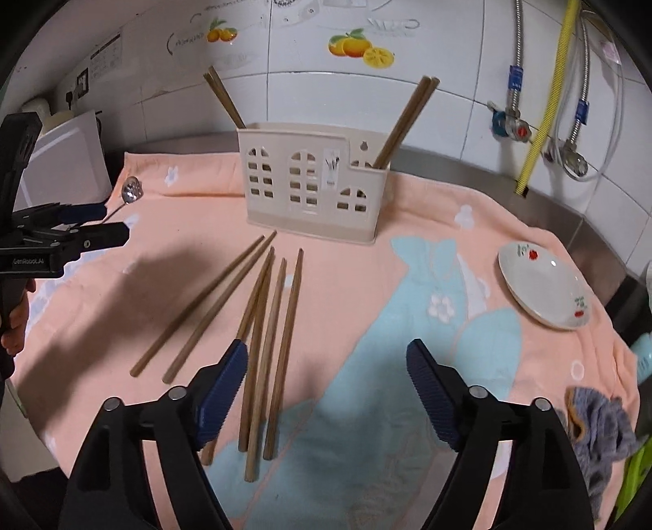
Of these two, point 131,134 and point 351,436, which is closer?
point 351,436

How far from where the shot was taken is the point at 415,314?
0.830ft

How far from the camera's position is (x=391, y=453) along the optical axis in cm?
15.0

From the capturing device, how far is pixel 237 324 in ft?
0.755

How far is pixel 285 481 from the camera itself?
0.132m

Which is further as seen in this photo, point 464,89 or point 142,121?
point 142,121

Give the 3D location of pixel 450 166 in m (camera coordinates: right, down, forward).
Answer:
(0.196, -0.173, 0.331)

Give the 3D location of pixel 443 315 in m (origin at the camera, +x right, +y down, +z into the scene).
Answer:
(0.130, 0.042, 0.253)

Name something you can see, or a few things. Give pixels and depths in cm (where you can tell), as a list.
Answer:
- grey cloth (599, 432)
- cream plastic utensil holder (313, 183): 28.9 cm
- white plate (542, 285)
- peach towel (366, 253): 32.3 cm

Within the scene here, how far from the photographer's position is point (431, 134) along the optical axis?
324mm

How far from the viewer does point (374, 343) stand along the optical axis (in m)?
0.226

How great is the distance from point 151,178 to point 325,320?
1.647 ft

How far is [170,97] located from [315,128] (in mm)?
350

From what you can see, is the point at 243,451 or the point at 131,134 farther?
the point at 131,134

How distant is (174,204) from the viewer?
0.404 metres

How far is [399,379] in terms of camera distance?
0.198 meters

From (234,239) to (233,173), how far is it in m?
0.147

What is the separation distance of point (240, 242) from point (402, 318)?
228 mm
